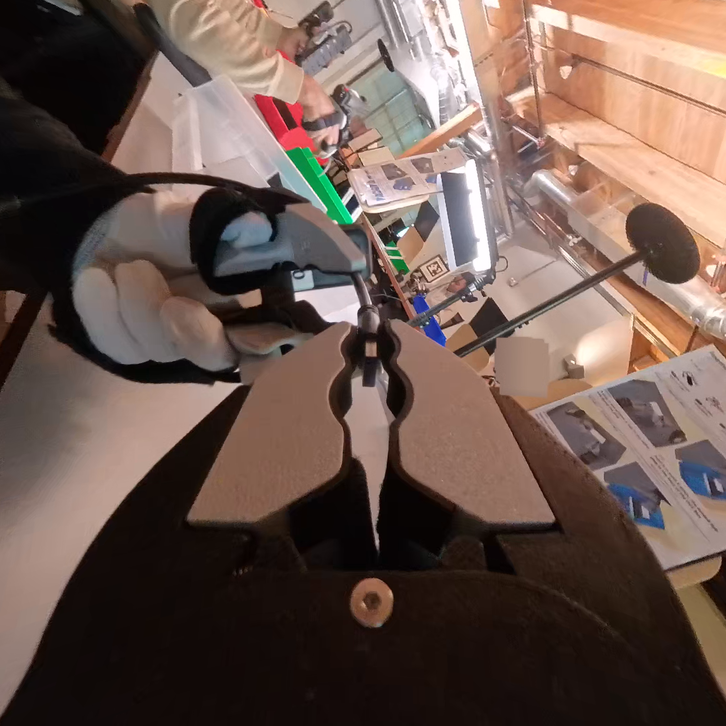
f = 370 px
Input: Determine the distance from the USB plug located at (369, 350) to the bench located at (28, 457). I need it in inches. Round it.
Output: 7 inches
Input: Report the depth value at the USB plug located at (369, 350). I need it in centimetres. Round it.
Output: 13 centimetres
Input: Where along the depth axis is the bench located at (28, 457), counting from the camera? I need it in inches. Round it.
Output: 7 inches
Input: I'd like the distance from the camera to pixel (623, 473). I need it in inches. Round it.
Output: 23 inches
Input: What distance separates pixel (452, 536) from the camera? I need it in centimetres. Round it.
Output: 7 centimetres
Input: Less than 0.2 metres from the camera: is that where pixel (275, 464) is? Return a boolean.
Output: true
